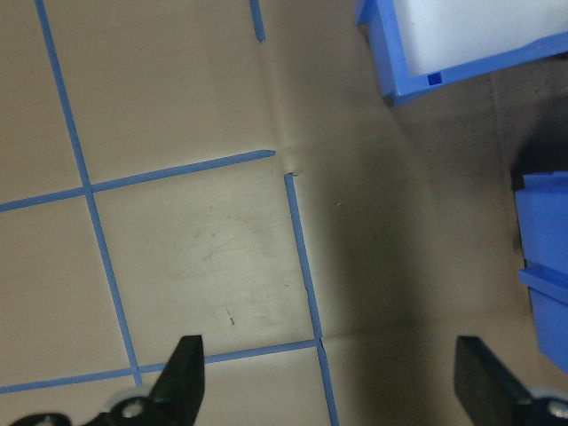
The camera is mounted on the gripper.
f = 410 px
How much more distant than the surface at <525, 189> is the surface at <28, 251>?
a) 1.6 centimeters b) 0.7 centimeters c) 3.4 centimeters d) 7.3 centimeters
d
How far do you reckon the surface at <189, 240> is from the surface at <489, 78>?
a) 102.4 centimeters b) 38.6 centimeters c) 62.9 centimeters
b
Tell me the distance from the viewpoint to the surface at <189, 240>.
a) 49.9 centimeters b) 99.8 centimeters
a
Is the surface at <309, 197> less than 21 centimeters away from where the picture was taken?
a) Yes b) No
b
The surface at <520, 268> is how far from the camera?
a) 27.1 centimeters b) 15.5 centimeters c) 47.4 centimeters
c
